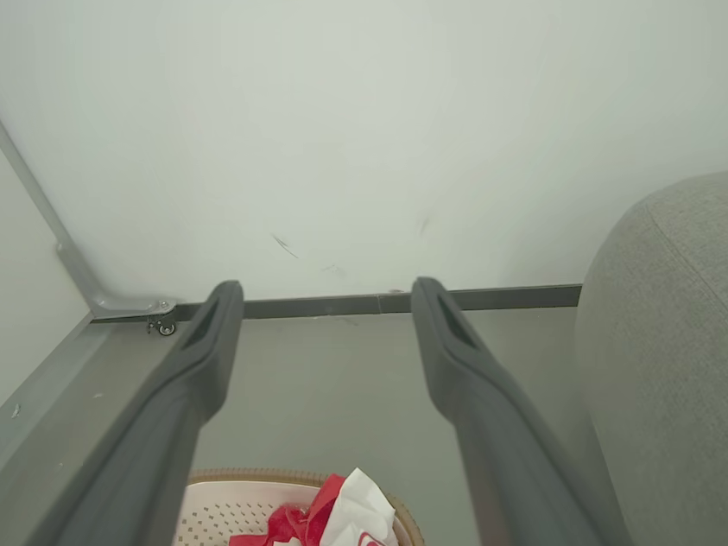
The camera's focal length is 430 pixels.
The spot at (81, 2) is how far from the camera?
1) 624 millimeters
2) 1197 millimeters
1

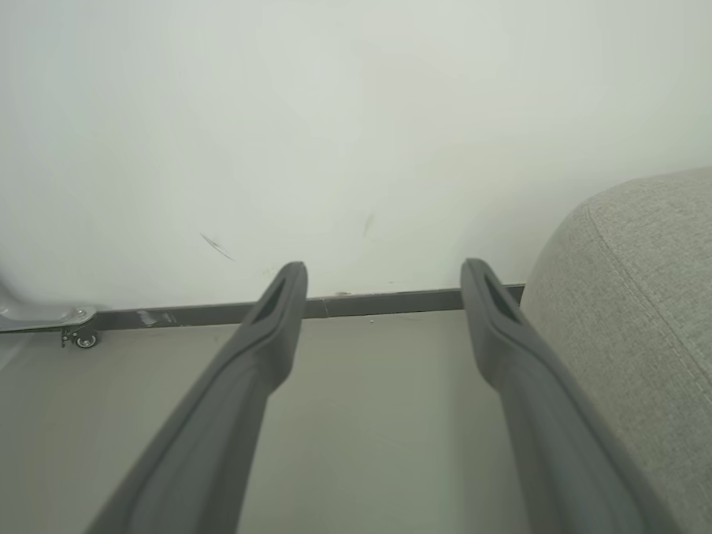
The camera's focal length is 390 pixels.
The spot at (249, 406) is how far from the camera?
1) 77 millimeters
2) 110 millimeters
1

